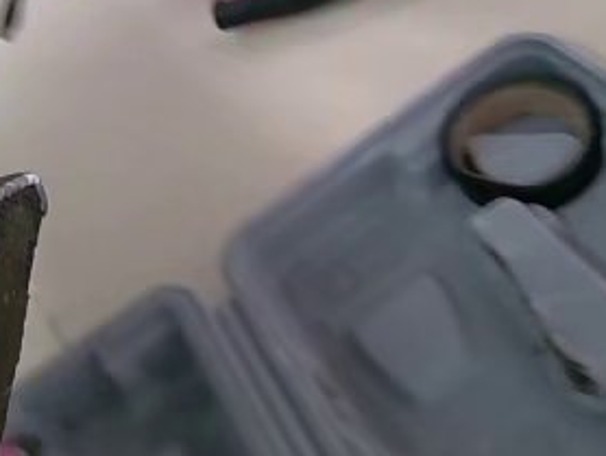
### what is distance of the spot at (138,387) to the camera
[metres] Round it. Answer in a sentence.
It's about 0.24 metres away.

### Check whether the distance from the camera to the spot at (498,162) exceeds 0.1 metres.
yes

### Which one is deeper in the image, the spot at (402,206) or the spot at (20,180)? Answer in a sentence.
It would be the spot at (402,206).

